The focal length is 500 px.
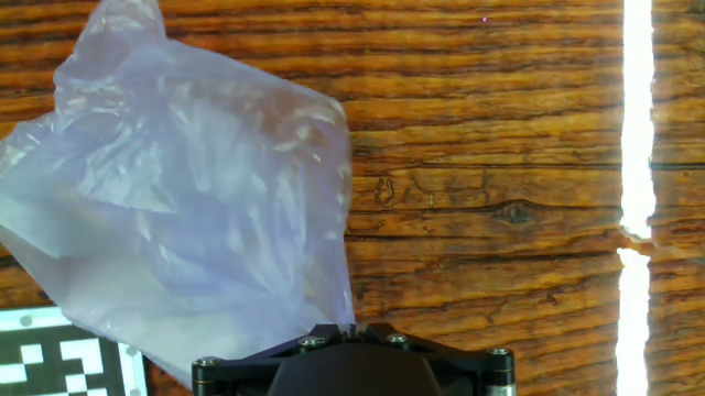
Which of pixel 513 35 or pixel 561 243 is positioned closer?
pixel 513 35

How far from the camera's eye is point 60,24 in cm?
41.9

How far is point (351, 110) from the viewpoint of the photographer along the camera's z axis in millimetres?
465

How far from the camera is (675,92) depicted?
0.508 metres

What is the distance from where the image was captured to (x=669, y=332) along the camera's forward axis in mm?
556

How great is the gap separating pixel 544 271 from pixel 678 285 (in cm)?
16.0

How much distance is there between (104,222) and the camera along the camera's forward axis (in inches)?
13.38

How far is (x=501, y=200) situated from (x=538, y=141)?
69 mm

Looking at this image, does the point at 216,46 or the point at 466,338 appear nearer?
the point at 216,46

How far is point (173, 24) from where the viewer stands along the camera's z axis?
0.432 m

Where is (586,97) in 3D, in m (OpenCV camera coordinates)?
(0.228, -0.107, 0.496)

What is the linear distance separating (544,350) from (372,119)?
31.0cm

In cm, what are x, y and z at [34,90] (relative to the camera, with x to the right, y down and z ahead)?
(-27.4, -9.8, 42.4)

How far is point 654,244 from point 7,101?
64.0 cm

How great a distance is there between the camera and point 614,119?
504mm

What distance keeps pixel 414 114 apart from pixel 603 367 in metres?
0.351

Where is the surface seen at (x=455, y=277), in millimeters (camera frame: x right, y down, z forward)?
(101, 74, 508)

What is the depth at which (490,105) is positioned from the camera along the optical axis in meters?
0.483

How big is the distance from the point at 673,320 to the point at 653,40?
0.997 ft

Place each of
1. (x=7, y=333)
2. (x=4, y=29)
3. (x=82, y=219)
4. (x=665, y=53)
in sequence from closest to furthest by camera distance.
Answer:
(x=82, y=219), (x=4, y=29), (x=7, y=333), (x=665, y=53)

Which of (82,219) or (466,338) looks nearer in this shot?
(82,219)

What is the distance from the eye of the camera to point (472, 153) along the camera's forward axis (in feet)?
1.603

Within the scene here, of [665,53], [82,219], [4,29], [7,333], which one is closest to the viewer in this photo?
[82,219]
